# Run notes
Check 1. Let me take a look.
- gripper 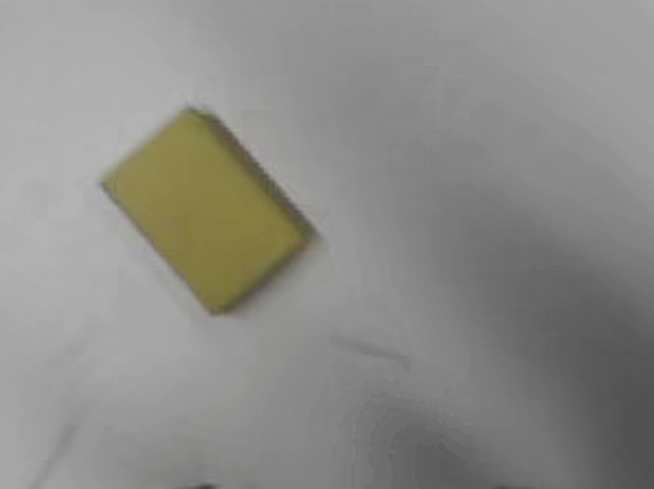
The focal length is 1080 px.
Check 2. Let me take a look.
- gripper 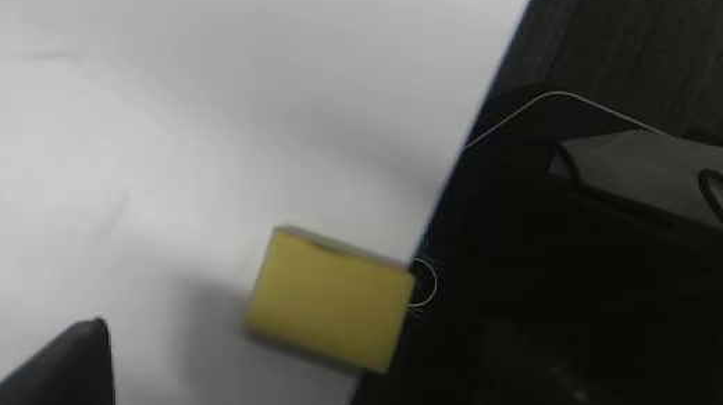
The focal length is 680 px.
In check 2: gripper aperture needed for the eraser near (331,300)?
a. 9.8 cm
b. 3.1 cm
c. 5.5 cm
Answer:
b
